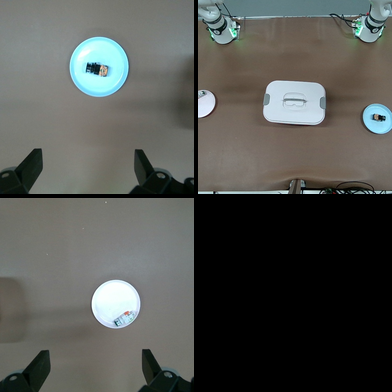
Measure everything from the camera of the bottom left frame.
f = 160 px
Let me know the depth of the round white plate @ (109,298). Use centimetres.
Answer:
Along the camera's viewing axis, the round white plate @ (109,298) is 60.6 centimetres out.
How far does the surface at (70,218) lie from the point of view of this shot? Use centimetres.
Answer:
From where the picture was taken, the surface at (70,218) is about 59.4 centimetres away.
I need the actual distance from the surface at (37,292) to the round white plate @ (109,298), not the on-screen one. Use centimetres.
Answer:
Measured point to point, the surface at (37,292) and the round white plate @ (109,298) are 27.8 centimetres apart.
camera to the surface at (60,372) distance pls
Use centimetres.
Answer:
The surface at (60,372) appears at a camera distance of 63.7 centimetres.
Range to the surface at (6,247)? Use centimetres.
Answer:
The distance between the lens and the surface at (6,247) is 61.3 centimetres.
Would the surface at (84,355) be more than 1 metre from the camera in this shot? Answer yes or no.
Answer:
no
